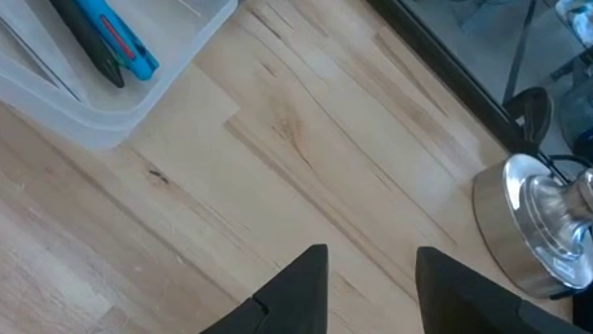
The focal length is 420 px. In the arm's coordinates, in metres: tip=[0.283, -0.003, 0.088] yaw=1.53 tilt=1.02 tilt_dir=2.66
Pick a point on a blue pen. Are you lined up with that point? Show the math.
Blue pen: at (136, 58)
Going straight down, the gripper lands at: (216, 332)
Gap right in the image: about -0.066 m
Gap up in the image: about 0.122 m
Image right, in the arm's axes = (cos(yaw), sin(yaw)) = (cos(1.53), sin(1.53)) = (0.041, 0.999)
Image up, in the arm's axes = (-sin(yaw), cos(yaw)) = (-0.999, 0.041)
Move = gap right * image right + gap up * image up = -0.066 * (0.041, 0.999) + 0.122 * (-0.999, 0.041) = (-0.125, -0.061) m
Goal = tip + move = (0.283, -0.003) + (-0.125, -0.061) = (0.158, -0.064) m
Length of the move = sqrt((-0.125)^2 + (-0.061)^2) = 0.139 m
Lined up (within 0.02 m)? 0.139 >= 0.02, so no
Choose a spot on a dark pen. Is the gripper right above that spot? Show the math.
Dark pen: at (105, 65)
Going straight down, the gripper lands at: (216, 332)
Gap right in the image: about -0.078 m
Gap up in the image: about 0.118 m
Image right, in the arm's axes = (cos(yaw), sin(yaw)) = (cos(1.53), sin(1.53)) = (0.041, 0.999)
Image up, in the arm's axes = (-sin(yaw), cos(yaw)) = (-0.999, 0.041)
Move = gap right * image right + gap up * image up = -0.078 * (0.041, 0.999) + 0.118 * (-0.999, 0.041) = (-0.121, -0.073) m
Goal = tip + move = (0.283, -0.003) + (-0.121, -0.073) = (0.162, -0.076) m
Length of the move = sqrt((-0.121)^2 + (-0.073)^2) = 0.141 m
Lined up (within 0.02 m)? 0.141 >= 0.02, so no
